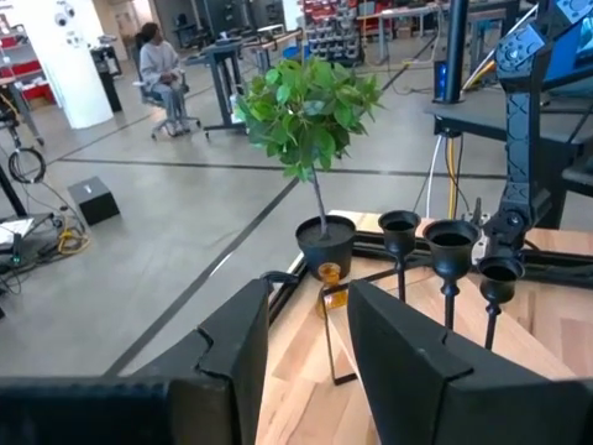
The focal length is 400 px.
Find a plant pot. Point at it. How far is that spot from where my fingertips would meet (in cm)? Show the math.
Where the fingertips would meet: at (310, 296), depth ≈ 11.0 cm
Plant pot: at (328, 249), depth ≈ 76.1 cm
Forward = object depth − fingertip depth = 76.1 − 11.0 = 65.1 cm
Right of the fingertips ≈ 9.4 cm
Down from the fingertips ≈ 2.4 cm
Straight-line distance = √(forward² + right² + down²) = √(65.1² + 9.4² + 2.4²) = 65.8 cm
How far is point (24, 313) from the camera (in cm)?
239.5
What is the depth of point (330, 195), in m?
3.045
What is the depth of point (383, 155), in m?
3.508
